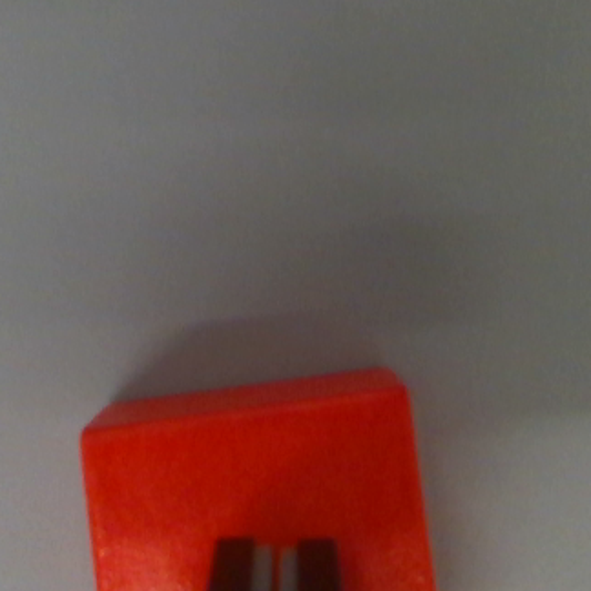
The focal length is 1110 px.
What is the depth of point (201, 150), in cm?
16.6
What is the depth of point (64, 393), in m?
0.166
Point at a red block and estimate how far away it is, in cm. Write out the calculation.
Location: (281, 464)
Endpoints: (92, 537), (420, 494)
Size in pixels = sqrt((420 - 92)^2 + (537 - 494)^2) = 331 px
Physical size: about 4.4 cm
Distance = focal length * physical size / size in pixels = 1110 * 4.4 / 331 = 14.8 cm
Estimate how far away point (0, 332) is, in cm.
16.6
